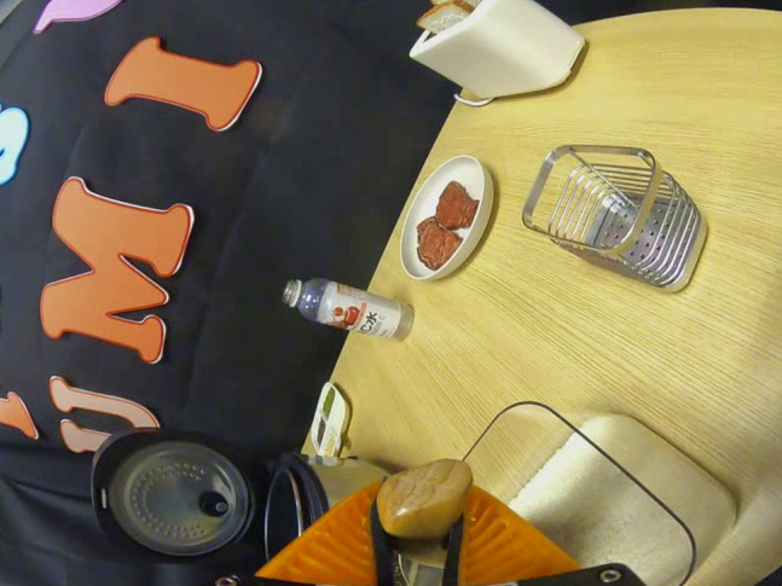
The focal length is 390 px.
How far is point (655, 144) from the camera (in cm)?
25.7
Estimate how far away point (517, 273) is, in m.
0.398
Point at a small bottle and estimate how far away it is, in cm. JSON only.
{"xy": [330, 303], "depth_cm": 50.9}
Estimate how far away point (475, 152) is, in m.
0.537
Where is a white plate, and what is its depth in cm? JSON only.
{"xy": [464, 170], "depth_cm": 52.1}
